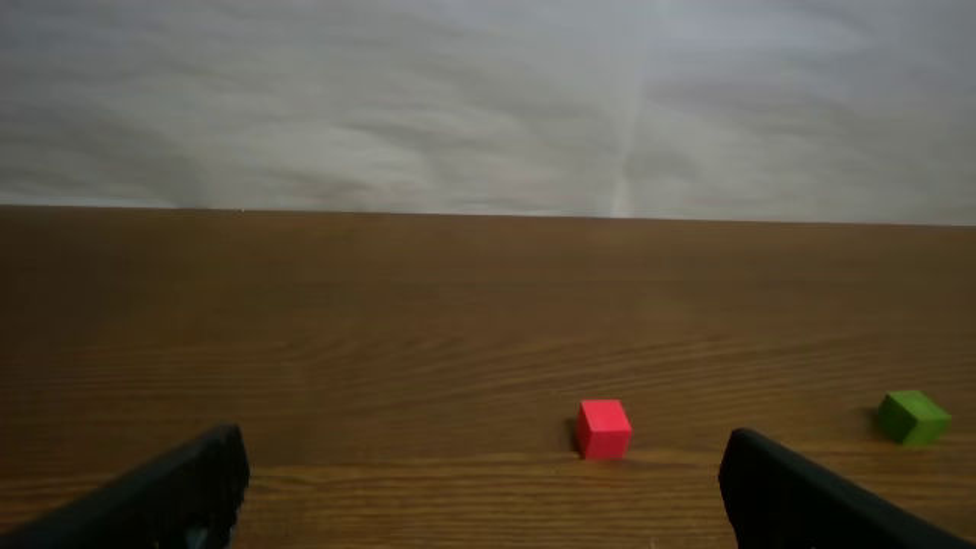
Input: What width must the gripper clear to close on the pink cube located at column 604, row 430?
(1) 0.07 m
(2) 0.04 m
(3) 0.13 m
(4) 0.02 m
Output: (2)
Input: Estimate how far from the lens the green cube located at column 912, row 418 is.
(1) 0.47 m
(2) 0.33 m
Output: (2)
